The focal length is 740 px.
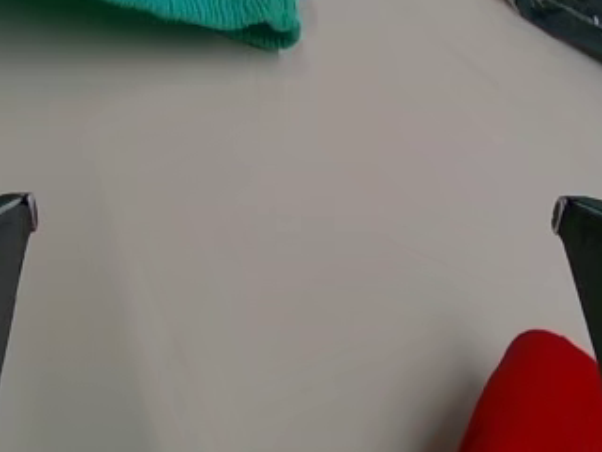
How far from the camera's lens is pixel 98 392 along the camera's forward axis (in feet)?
0.51

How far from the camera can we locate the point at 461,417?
193 mm

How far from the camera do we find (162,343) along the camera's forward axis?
0.17 metres

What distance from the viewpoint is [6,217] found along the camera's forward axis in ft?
0.30

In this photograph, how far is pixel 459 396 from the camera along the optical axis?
198 millimetres

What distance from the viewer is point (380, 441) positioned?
176 millimetres

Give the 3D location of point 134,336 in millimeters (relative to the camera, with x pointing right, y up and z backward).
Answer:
(-38, -25, -169)

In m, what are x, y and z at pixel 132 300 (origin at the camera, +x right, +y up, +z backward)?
(-0.040, -0.018, -0.175)

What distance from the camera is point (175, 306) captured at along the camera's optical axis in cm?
17.9

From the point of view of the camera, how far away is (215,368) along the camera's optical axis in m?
0.17

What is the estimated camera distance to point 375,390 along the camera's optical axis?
0.613 feet

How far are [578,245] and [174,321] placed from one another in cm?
10.4

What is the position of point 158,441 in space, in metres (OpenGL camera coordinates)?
(-0.029, -0.044, -0.154)
